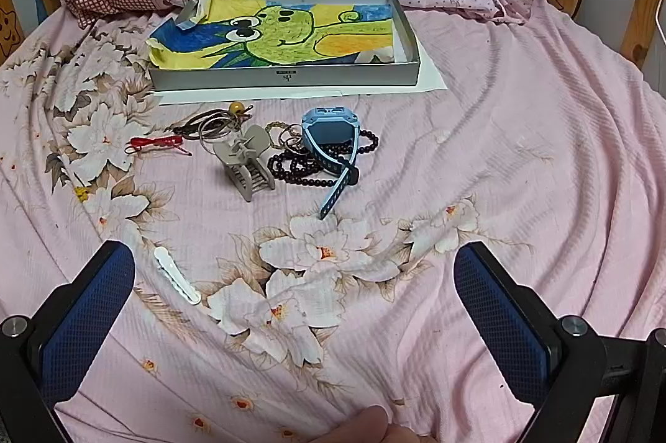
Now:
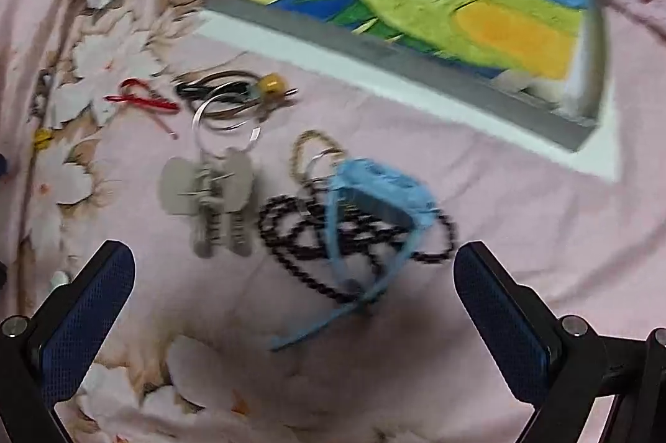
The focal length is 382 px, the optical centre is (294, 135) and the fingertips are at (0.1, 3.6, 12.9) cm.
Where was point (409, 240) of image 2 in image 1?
[353, 144]
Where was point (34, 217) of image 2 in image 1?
[108, 236]
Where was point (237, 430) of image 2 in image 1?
[333, 267]
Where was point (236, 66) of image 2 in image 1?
[205, 110]
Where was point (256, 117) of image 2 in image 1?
[234, 129]
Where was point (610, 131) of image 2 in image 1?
[431, 68]
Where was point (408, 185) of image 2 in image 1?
[343, 109]
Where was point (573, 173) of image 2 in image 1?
[419, 93]
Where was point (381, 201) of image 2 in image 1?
[335, 122]
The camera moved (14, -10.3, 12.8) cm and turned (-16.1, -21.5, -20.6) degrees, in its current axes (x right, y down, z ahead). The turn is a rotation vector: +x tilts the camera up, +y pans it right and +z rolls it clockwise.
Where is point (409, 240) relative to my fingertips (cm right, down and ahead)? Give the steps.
Match in image 1: (353, 144)
Lens distortion: small
With the camera's turn undone = (353, 144) rotated by (16.1, 21.5, 20.6) degrees = (531, 82)
Shift in y = 82 - 240 = -158 px
Pixels from centre = 82 - 135 = -53 px
Depth = (focal length * move down - pixels from centre * move ahead) / shift = (382 * (-10.3) - (-53) * 12.8) / (-158) = (-3934.6 - (-678.4)) / (-158) = -3256.2 / (-158) = 20.6 cm
Right of the camera ~ 6.6 cm
Down from the camera ~ 6.0 cm
From the fingertips = (right, down, depth) - fingertips = (6.6, 6.0, 20.6) - (0.1, 3.6, 12.9) = (6.5, 2.4, 7.7) cm
Between the fingers? no
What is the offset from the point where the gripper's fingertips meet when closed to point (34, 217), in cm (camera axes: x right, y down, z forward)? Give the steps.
Match in image 1: (108, 236)
Lens distortion: too large to triangulate
Depth by eye ~ 22.5 cm
Right of the camera ~ -18.8 cm
Down from the camera ~ 6.0 cm
From the fingertips = (right, down, depth) - fingertips = (-18.8, 6.0, 22.5) - (0.1, 3.6, 12.9) = (-18.9, 2.4, 9.6) cm
Between the fingers? no
